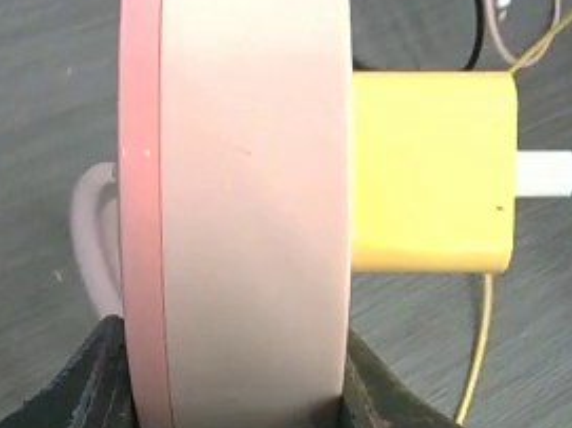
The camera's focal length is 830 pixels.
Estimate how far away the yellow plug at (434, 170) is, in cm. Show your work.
Physical span ≈ 4.0 cm
Edges: (434, 72), (434, 270)
Apparent span = 270 − 72 = 198 px
Depth = focal length × physical span ÷ apparent span = 830 × 4.0 ÷ 198 = 16.8 cm
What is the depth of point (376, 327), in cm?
35.8
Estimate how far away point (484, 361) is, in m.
0.372
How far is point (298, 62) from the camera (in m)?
0.098
